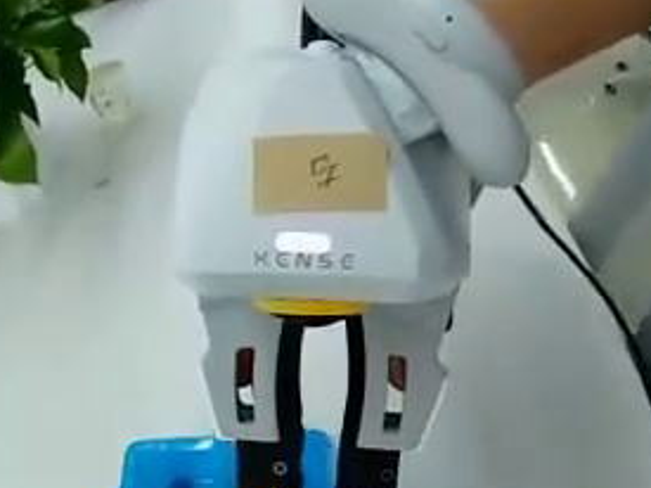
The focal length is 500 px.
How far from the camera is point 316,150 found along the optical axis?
3.83 inches

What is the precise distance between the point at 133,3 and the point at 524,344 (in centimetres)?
149.3

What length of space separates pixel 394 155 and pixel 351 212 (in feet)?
0.048

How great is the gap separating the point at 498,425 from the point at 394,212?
0.249m

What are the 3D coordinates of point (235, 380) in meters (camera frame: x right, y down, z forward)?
(-0.031, 0.047, 0.166)

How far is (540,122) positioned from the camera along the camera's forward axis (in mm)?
1933

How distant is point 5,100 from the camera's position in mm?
428

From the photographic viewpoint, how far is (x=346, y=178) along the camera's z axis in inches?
3.80

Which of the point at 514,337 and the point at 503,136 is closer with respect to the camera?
the point at 503,136

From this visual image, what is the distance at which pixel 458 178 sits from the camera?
114mm

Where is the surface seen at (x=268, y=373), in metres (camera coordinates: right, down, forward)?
(-0.019, 0.043, 0.164)

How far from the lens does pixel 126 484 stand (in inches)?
9.45

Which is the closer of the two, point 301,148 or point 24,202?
point 301,148

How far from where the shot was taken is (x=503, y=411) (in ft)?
0.981

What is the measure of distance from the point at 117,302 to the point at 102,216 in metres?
0.142

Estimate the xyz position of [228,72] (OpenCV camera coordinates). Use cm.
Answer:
(-2.2, -4.0, 10.8)

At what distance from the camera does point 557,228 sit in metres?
0.410

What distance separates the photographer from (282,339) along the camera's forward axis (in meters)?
0.166

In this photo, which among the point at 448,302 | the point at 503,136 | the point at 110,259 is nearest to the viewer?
the point at 503,136

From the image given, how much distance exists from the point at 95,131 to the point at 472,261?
574 millimetres

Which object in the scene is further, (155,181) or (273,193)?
(155,181)

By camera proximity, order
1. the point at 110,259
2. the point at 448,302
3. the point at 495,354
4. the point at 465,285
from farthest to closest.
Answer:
the point at 110,259, the point at 465,285, the point at 495,354, the point at 448,302

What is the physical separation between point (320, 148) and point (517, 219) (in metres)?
0.370
